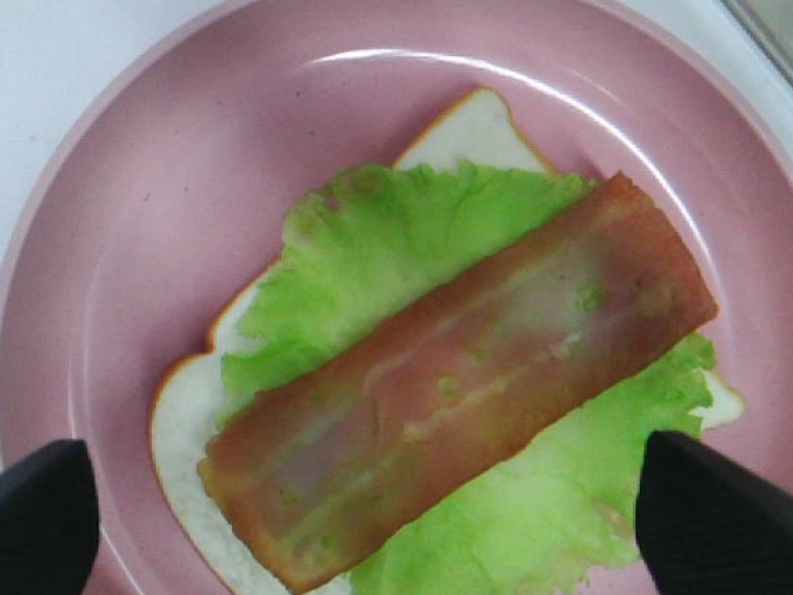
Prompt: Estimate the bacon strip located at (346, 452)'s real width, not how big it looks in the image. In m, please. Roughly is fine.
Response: 0.04

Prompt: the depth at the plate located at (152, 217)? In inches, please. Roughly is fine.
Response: 7

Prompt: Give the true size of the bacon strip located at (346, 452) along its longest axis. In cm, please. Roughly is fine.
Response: 12

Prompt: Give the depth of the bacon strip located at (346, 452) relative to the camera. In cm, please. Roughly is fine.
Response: 15

